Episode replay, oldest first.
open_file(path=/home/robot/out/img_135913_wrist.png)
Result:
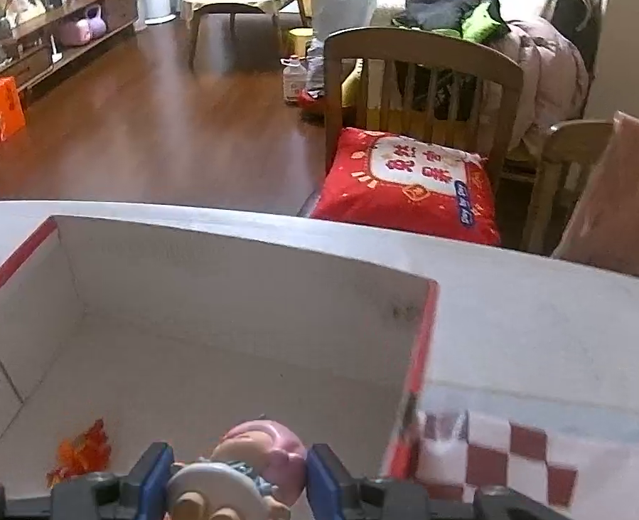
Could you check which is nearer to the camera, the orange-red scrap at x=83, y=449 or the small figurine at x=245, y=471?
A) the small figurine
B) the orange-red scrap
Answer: A
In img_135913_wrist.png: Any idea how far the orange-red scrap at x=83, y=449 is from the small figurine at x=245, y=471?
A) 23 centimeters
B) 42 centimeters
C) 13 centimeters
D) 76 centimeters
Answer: A
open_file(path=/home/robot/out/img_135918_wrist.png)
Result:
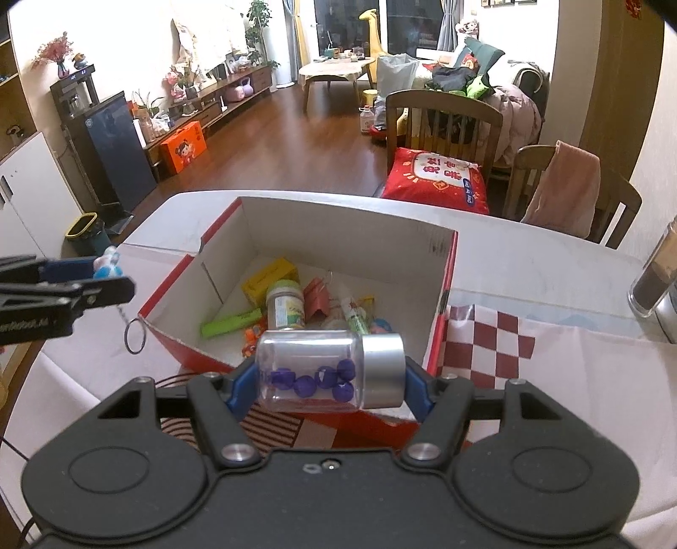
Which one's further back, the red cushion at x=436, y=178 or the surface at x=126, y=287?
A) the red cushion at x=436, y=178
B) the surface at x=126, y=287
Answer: A
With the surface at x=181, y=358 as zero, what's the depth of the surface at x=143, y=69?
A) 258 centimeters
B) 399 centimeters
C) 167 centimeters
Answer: C
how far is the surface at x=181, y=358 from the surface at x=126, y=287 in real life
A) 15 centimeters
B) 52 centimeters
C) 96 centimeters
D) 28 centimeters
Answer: A
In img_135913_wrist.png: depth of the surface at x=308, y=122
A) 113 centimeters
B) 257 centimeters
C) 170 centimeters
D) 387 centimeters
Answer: B
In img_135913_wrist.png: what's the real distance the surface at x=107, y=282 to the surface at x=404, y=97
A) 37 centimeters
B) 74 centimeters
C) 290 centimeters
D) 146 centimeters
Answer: D
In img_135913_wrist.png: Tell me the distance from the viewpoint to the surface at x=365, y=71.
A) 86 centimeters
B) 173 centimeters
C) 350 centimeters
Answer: B
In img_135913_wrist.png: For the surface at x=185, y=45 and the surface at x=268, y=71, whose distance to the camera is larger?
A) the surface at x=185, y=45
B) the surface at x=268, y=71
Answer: A
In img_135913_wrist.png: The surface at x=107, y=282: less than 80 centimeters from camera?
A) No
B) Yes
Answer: B
